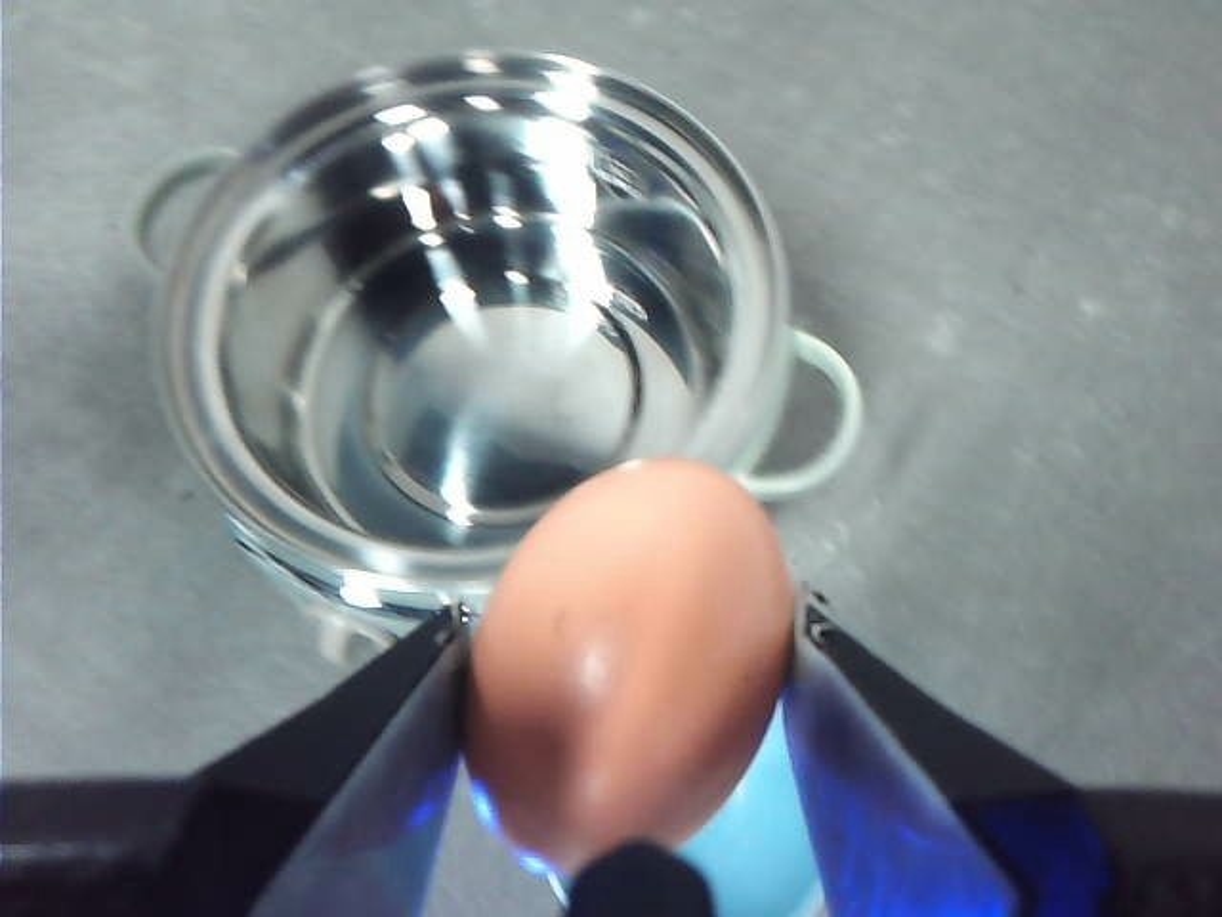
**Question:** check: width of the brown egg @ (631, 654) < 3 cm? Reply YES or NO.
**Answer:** NO

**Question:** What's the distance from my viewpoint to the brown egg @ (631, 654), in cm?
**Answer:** roughly 10.7 cm

